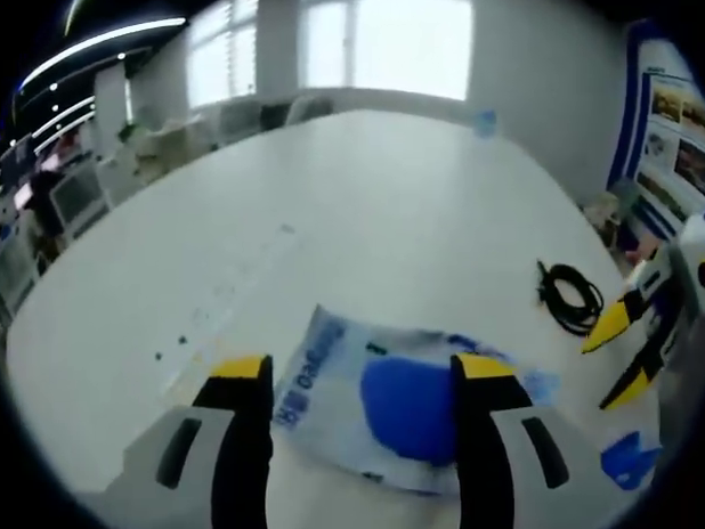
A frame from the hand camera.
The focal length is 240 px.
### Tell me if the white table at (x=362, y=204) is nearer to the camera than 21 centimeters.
No

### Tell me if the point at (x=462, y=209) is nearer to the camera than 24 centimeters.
No

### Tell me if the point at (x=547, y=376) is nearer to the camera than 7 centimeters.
No

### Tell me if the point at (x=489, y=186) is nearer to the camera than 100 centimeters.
Yes

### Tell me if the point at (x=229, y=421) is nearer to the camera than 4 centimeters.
No

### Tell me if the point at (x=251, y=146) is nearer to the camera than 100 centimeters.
Yes

